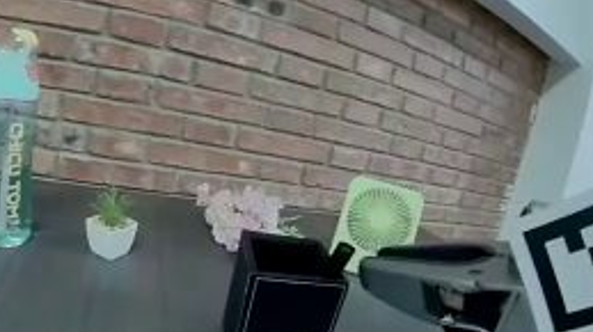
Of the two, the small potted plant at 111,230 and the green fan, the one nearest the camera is the small potted plant.
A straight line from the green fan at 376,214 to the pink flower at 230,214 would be 25.4 centimeters long.
